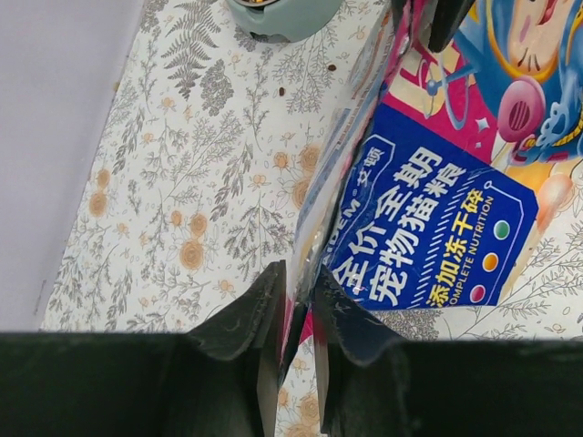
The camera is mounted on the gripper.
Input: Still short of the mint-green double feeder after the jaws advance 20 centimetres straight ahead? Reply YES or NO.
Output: YES.
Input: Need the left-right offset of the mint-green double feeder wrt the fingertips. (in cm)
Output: Left by 1.4 centimetres.
